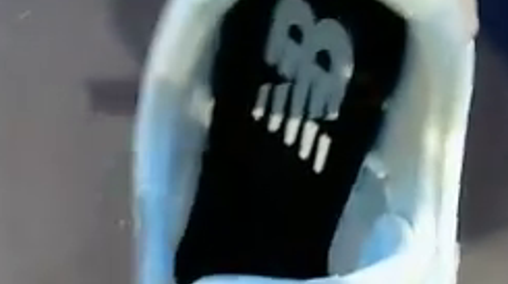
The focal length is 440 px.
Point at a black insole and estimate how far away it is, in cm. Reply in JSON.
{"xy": [309, 48], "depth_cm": 14.0}
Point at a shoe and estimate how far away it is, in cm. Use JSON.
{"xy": [301, 119], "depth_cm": 15.1}
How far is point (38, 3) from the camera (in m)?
0.174
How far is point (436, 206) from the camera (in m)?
0.111
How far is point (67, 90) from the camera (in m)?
0.190
